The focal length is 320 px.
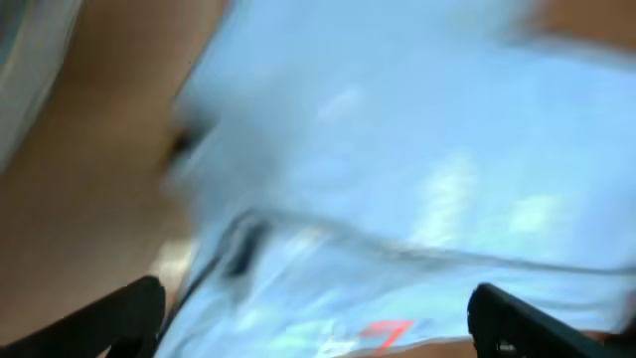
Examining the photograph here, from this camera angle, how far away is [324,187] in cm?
26.0

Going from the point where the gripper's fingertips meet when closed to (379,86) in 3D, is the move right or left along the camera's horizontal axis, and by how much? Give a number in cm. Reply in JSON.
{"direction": "right", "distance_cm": 4.7}

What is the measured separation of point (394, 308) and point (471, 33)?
270 millimetres

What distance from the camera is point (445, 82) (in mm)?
267

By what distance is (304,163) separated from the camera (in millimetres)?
247

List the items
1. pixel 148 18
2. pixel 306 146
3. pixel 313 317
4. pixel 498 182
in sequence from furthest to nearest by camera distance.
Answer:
pixel 498 182 > pixel 313 317 > pixel 306 146 > pixel 148 18

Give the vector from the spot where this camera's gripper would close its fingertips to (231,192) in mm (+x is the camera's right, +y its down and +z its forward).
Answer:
(-63, -24, 139)

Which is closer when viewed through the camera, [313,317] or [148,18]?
[148,18]

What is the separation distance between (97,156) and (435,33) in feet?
0.83

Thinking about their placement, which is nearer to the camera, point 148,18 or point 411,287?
point 148,18

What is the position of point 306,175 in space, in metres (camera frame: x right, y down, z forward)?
(-0.010, -0.003, 0.251)

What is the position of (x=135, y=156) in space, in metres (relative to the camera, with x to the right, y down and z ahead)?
(-0.116, -0.015, 0.203)

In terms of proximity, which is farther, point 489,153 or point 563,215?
point 563,215

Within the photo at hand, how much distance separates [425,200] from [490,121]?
0.310 ft

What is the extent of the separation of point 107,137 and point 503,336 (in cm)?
21.9

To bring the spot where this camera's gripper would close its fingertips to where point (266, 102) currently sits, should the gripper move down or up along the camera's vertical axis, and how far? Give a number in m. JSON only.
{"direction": "up", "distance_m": 0.086}

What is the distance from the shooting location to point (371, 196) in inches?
11.00

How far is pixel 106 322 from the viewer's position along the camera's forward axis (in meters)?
0.07

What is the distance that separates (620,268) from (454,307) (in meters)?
0.33

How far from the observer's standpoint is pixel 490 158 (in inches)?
12.41

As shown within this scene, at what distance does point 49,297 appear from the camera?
8.38 inches

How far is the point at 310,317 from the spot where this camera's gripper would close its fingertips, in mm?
227

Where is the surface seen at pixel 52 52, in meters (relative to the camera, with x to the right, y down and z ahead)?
(-0.139, -0.066, 0.167)

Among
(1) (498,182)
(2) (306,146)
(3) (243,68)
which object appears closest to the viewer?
(3) (243,68)

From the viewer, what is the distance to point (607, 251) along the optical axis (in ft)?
1.51

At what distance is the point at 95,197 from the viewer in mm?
203

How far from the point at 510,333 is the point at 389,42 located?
213mm
